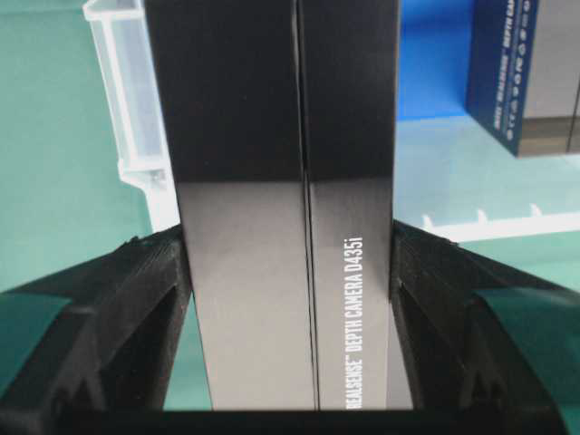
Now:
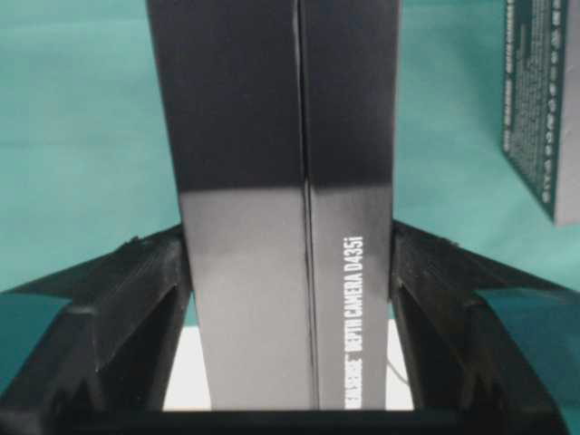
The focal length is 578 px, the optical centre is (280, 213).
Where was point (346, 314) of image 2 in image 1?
moved
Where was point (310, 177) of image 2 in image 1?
moved
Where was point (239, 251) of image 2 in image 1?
moved
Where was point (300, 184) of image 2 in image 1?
moved
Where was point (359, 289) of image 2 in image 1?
moved
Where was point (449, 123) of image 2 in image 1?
hidden
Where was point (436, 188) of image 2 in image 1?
hidden
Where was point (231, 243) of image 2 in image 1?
moved
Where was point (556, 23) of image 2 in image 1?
hidden
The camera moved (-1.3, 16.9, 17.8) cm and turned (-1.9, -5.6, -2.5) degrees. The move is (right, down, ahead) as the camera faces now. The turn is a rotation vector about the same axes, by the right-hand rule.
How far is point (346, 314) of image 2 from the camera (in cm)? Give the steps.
In image 1: it moved, so can't triangulate
Estimated depth ≈ 15.6 cm
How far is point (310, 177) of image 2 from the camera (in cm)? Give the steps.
In image 1: it moved, so can't triangulate
Estimated depth ≈ 14.0 cm
